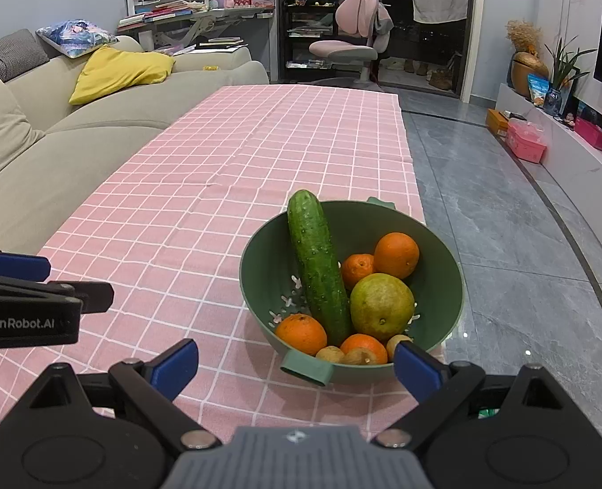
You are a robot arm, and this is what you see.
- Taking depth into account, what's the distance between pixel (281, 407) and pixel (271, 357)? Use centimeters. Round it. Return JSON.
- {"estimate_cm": 5}
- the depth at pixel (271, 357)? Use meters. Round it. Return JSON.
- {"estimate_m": 0.29}
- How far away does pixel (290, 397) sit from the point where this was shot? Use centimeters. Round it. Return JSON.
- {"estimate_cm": 26}
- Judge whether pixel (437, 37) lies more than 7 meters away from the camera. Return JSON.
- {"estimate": false}
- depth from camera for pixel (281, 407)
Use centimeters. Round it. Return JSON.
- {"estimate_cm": 25}
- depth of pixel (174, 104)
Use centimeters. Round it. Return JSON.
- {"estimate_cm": 95}
